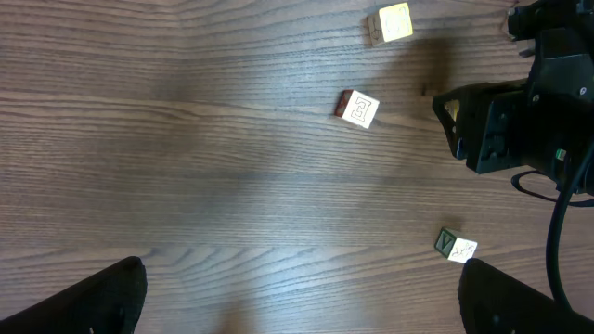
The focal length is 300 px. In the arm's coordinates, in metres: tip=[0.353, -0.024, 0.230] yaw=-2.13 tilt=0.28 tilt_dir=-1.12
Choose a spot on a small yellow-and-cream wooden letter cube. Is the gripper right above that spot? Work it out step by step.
Small yellow-and-cream wooden letter cube: at (391, 24)
Spot straight below the gripper: (264, 150)
Error right in the image ~ 0.120 m
Error up in the image ~ 0.125 m
Image right, in the arm's axes = (cos(yaw), sin(yaw)) = (cos(-2.13), sin(-2.13)) = (-0.531, -0.848)
Image up, in the arm's axes = (-sin(yaw), cos(yaw)) = (0.848, -0.531)
Move = error right * image right + error up * image up = 0.120 * (-0.531, -0.848) + 0.125 * (0.848, -0.531) = (0.042, -0.168) m
Goal = tip + move = (0.353, -0.024) + (0.042, -0.168) = (0.395, -0.192) m
Length of the move = sqrt(0.042**2 + (-0.168)**2) = 0.173 m
Lined up (within 0.02 m)? 0.173 >= 0.02, so no
